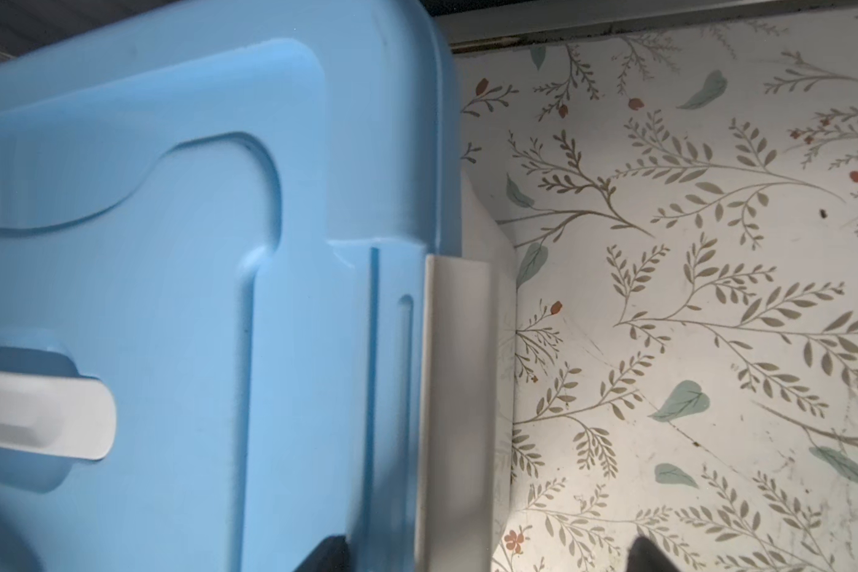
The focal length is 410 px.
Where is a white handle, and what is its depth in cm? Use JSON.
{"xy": [51, 415], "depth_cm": 13.7}
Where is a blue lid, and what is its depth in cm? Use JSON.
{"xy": [191, 182], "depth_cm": 11.8}
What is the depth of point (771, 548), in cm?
21.4
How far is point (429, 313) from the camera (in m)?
0.09
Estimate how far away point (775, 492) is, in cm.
21.5
